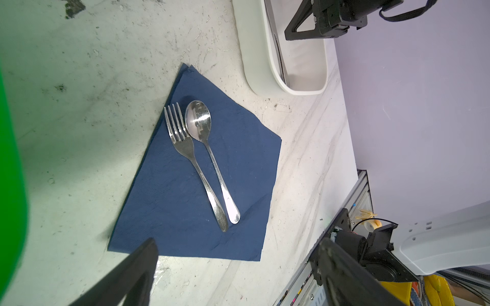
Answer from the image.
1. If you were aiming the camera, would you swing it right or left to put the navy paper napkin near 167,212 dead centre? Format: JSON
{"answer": "left"}
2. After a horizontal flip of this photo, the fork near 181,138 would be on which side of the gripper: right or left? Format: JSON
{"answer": "right"}
